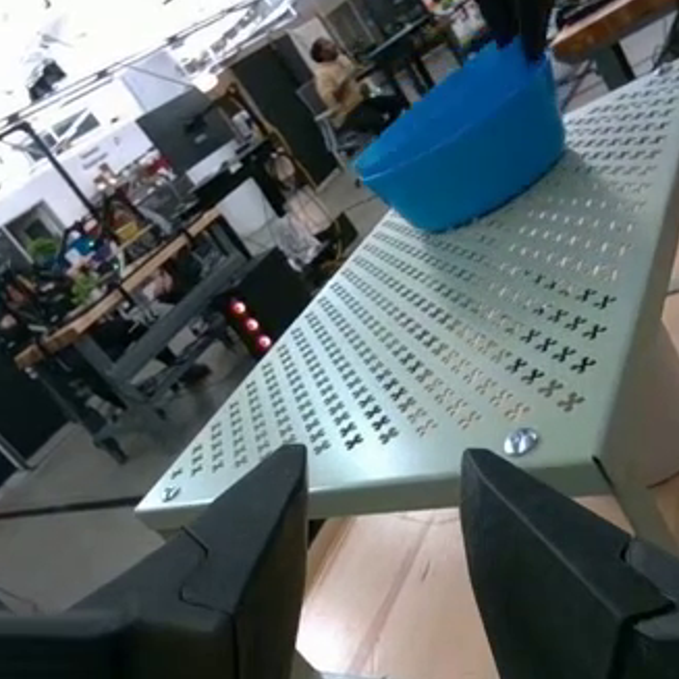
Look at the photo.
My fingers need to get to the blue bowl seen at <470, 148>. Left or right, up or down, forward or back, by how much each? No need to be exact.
Right by 0.06 m / up by 0.04 m / forward by 0.25 m.
